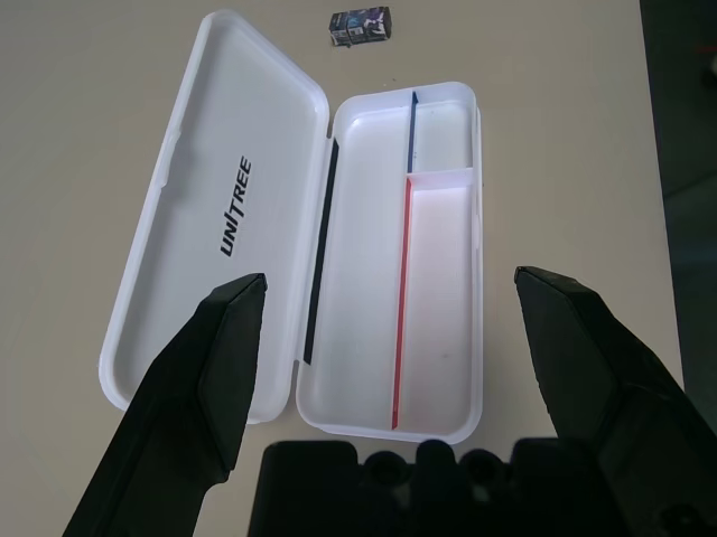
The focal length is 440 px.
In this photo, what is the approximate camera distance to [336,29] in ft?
1.062

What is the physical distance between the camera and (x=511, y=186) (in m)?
0.246

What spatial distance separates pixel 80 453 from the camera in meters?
0.256

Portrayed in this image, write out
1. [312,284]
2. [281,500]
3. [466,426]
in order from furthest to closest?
[312,284] → [466,426] → [281,500]

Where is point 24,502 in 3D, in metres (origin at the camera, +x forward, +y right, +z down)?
(0.254, -0.193, 0.133)

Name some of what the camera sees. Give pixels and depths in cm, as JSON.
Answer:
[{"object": "empty tray", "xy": [443, 335], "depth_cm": 22.3}]

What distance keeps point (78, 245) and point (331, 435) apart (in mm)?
235

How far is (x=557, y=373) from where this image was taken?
0.099m

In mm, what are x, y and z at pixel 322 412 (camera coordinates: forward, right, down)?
(226, -19, 71)

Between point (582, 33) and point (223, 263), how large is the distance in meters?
0.257

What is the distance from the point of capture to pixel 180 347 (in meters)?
0.088

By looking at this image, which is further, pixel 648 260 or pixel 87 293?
pixel 87 293

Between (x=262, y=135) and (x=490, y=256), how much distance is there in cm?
13.7

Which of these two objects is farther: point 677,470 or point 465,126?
point 465,126

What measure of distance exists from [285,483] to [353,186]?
0.722ft

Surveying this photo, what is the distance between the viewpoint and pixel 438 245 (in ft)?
0.791

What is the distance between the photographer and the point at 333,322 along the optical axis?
24.0cm

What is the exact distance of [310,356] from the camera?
0.778 ft
